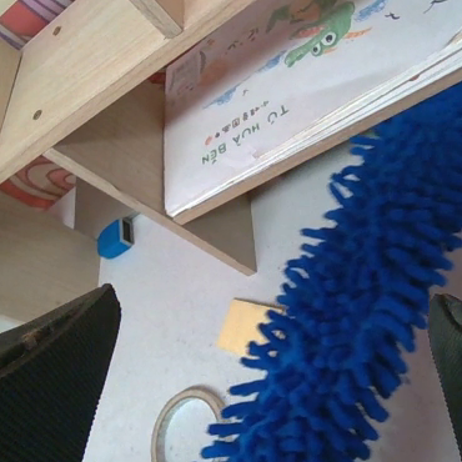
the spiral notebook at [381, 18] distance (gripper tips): 277 mm.
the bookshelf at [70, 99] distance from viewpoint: 321 mm.
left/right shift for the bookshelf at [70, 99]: Left by 136 mm.
